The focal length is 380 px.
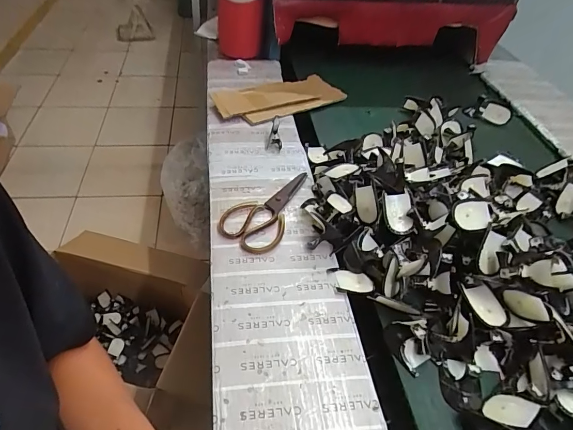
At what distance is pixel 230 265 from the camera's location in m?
0.570

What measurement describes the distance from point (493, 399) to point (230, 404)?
0.326 meters

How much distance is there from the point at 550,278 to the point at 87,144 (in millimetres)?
2528

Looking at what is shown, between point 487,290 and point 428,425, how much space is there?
8.26 inches

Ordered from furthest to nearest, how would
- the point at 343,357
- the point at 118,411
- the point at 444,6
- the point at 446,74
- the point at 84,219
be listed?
the point at 84,219 → the point at 446,74 → the point at 444,6 → the point at 343,357 → the point at 118,411

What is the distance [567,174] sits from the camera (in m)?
0.804

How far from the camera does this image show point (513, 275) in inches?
20.78

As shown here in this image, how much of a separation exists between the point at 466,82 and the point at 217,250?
1.026 m

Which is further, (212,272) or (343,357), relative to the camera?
(212,272)

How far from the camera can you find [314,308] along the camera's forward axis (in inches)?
21.09

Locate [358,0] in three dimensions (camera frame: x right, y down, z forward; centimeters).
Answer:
(19.2, -58.2, 103.9)

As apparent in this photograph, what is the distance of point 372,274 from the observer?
59.4 cm

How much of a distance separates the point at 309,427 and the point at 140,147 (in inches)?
85.32

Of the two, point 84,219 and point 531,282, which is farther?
point 84,219

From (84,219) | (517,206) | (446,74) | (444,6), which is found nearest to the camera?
(517,206)

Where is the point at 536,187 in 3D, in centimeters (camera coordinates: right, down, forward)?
(50.4, -5.6, 80.3)

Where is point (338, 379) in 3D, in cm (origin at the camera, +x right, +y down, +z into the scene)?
(6.3, 20.3, 47.2)

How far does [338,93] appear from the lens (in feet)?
3.278

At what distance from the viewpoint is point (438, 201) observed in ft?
2.026

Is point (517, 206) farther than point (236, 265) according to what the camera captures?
Yes

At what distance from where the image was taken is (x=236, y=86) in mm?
992

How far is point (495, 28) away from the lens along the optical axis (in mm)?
1130

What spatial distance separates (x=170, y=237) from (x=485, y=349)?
5.115ft
